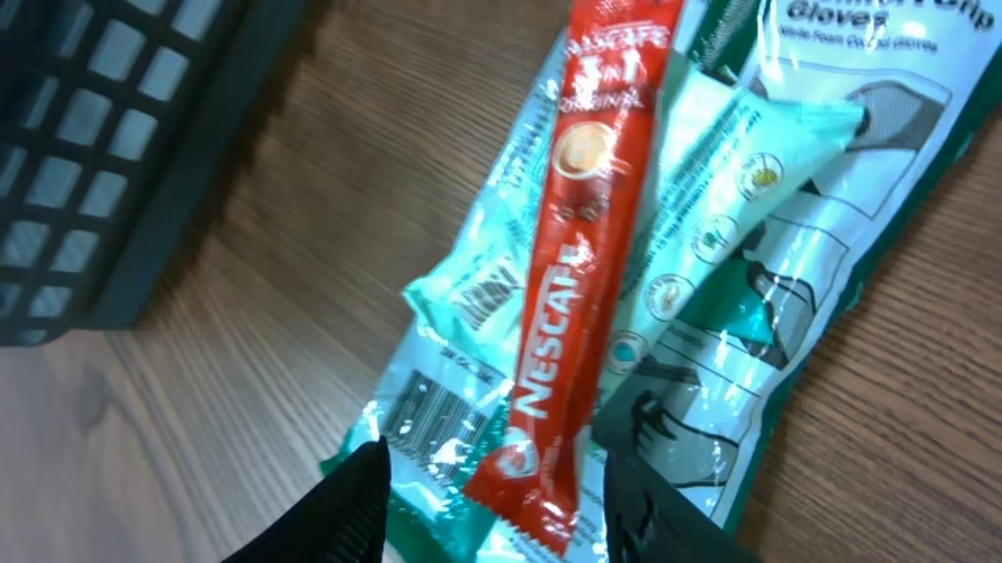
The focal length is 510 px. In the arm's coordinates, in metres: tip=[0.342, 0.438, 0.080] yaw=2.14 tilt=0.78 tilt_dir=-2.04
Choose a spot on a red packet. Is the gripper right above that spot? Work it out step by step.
Red packet: at (523, 484)
Where the gripper would land: (564, 448)
Gap right in the image ≈ -0.011 m
Gap up in the image ≈ -0.010 m
Image right, in the arm's axes = (cos(yaw), sin(yaw)) = (cos(2.14), sin(2.14)) = (-0.539, 0.842)
Image up, in the arm's axes = (-sin(yaw), cos(yaw)) = (-0.842, -0.539)
Move = gap right × image right + gap up × image up = -0.011 × (-0.539, 0.842) + (-0.010) × (-0.842, -0.539) = (0.014, -0.004) m
Target = tip + move = (0.342, 0.438) + (0.014, -0.004) = (0.356, 0.434) m
Length of the move = √(0.014² + (-0.004)²) = 0.015 m
Lined up (within 0.02 m)? 0.015 < 0.02, so yes
